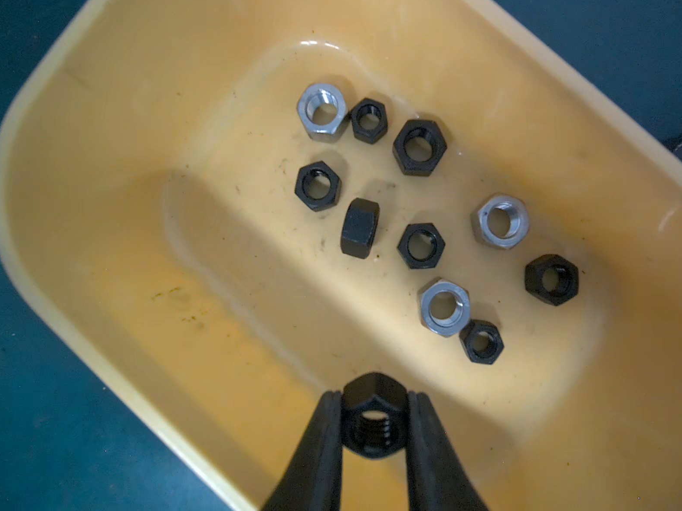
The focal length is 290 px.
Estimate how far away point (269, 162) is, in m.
0.156
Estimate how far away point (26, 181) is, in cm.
9.6
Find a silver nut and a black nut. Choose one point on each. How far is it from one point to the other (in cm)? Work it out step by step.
Silver nut: pixel (320, 94), depth ≈ 14.7 cm
Black nut: pixel (375, 398), depth ≈ 8.4 cm
Gap in the image plane ≈ 11.5 cm
Depth gap = 14.7 - 8.4 = 6.3 cm
Distance = √(gap in the image plane² + depth gap²) = √(11.5² + 6.3²) = 13.1 cm
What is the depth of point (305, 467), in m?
0.065
